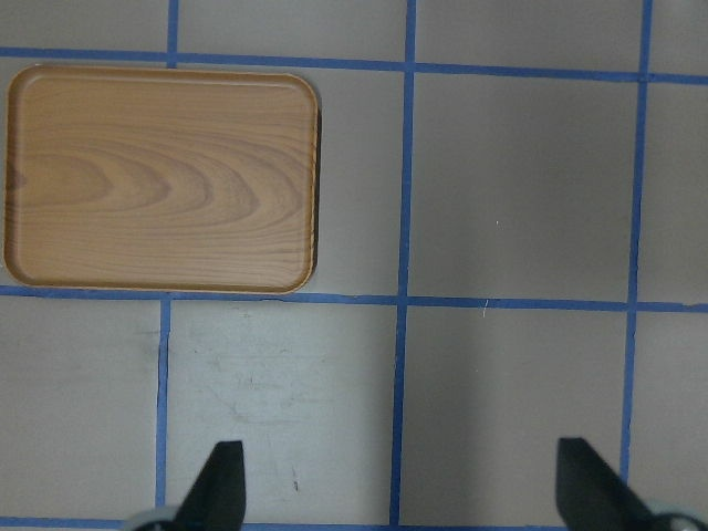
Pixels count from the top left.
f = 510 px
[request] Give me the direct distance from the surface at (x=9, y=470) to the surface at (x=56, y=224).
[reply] Approx. 26.0 cm
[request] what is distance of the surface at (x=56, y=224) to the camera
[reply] Approx. 52.1 cm
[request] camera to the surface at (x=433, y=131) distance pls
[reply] Approx. 53.1 cm
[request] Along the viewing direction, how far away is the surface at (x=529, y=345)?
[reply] Approx. 53.7 cm
